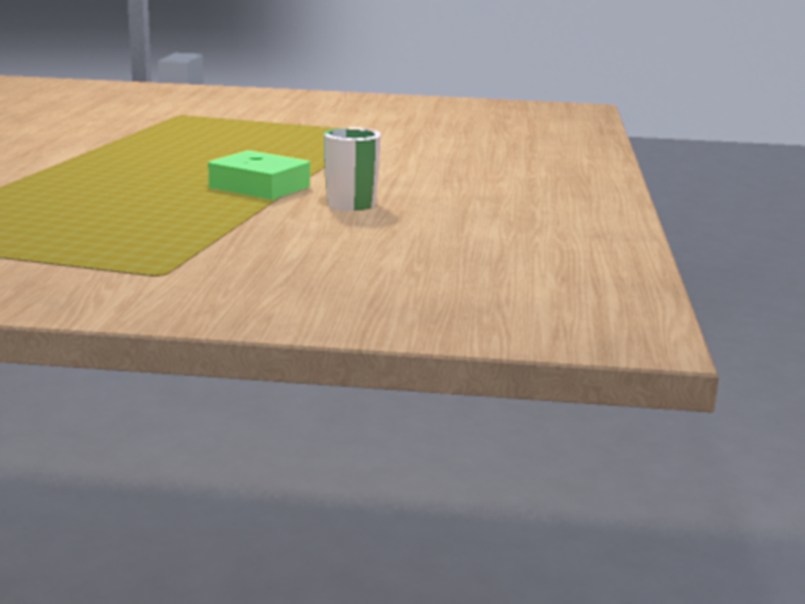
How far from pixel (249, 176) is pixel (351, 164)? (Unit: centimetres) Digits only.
11
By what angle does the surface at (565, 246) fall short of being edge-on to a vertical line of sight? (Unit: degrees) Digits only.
90
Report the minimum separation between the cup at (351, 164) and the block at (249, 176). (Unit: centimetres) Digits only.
4
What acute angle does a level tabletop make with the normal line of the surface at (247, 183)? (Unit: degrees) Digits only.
0
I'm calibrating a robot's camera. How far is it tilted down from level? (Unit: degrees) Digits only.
20
